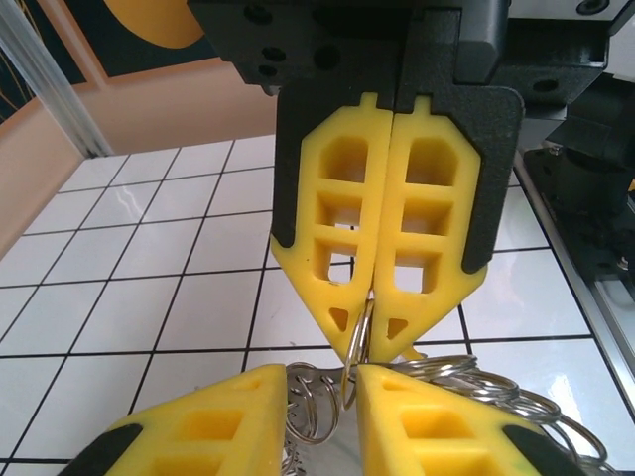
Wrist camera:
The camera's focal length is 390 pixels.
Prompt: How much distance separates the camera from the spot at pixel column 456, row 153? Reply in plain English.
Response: 8.6 centimeters from the camera.

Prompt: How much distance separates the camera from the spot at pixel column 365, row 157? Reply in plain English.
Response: 9.4 centimeters from the camera.

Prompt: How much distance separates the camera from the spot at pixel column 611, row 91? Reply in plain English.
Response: 30.7 centimeters from the camera.

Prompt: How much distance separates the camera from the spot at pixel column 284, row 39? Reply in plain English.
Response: 9.9 centimeters from the camera.

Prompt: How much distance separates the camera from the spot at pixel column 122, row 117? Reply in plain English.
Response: 74.0 centimeters from the camera.

